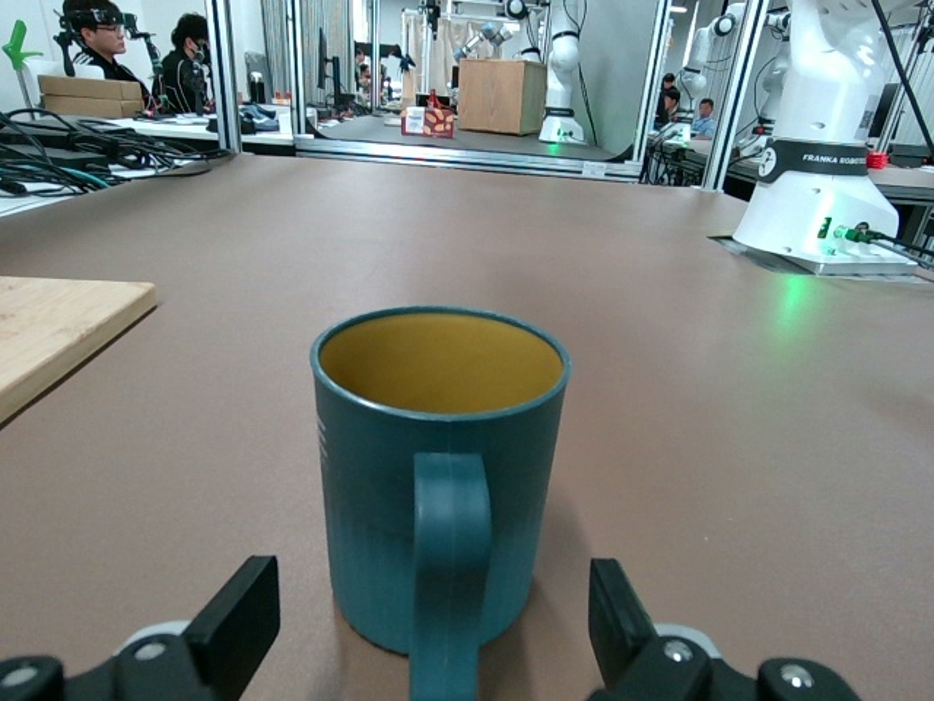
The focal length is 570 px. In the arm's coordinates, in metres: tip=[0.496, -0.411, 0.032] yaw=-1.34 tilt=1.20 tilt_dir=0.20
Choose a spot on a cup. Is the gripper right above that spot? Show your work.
Cup: pixel (440, 397)
Where the gripper would land: (436, 570)
Offset right in the picture ≈ -0.002 m
Offset up in the picture ≈ 0.068 m
Picture right, in the arm's axes = (cos(yaw), sin(yaw)) = (cos(-1.34), sin(-1.34)) = (0.229, -0.973)
Picture up, in the arm's axes = (-sin(yaw), cos(yaw)) = (0.973, 0.229)
Move = offset right · picture right + offset up · picture up = -0.002 · (0.229, -0.973) + 0.068 · (0.973, 0.229) = (0.066, 0.018) m
New position = tip + move = (0.496, -0.411) + (0.066, 0.018) = (0.562, -0.393) m
Length of the move = √(0.066² + 0.018²) = 0.068 m
Lined up (within 0.02 m)? 0.068 ≥ 0.02, so no
